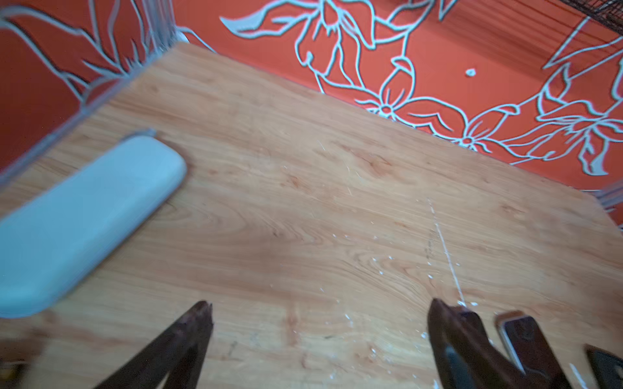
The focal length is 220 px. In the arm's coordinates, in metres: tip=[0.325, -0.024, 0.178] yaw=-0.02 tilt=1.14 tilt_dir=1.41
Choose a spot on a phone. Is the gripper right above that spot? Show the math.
Phone: at (526, 345)
Going straight down, the gripper lands at: (268, 343)
Offset right in the picture ≈ 0.345 m
Offset up in the picture ≈ 0.002 m
Picture right, in the arm's axes = (cos(yaw), sin(yaw)) = (cos(-0.02), sin(-0.02)) = (1.000, -0.020)
Picture up, in the arm's axes = (-sin(yaw), cos(yaw)) = (0.020, 1.000)
Move = offset right × picture right + offset up × picture up = 0.345 × (1.000, -0.020) + 0.002 × (0.020, 1.000) = (0.345, -0.005) m
Target = tip + move = (0.325, -0.024) + (0.345, -0.005) = (0.670, -0.029) m
Distance to move = √(0.345² + (-0.005)²) = 0.345 m
Lined up (within 0.02 m)? 0.345 ≥ 0.02, so no
